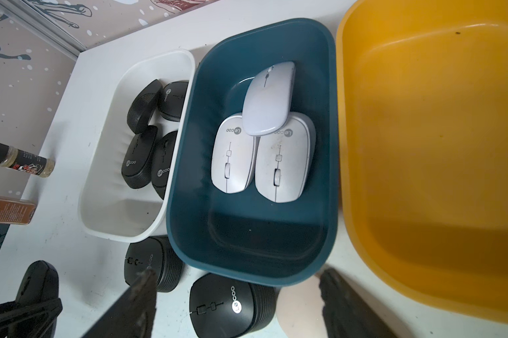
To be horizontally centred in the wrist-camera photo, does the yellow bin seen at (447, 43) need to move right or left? Left
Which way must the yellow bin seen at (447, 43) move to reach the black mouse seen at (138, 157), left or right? Left
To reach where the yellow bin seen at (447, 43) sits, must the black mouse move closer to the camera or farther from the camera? Closer
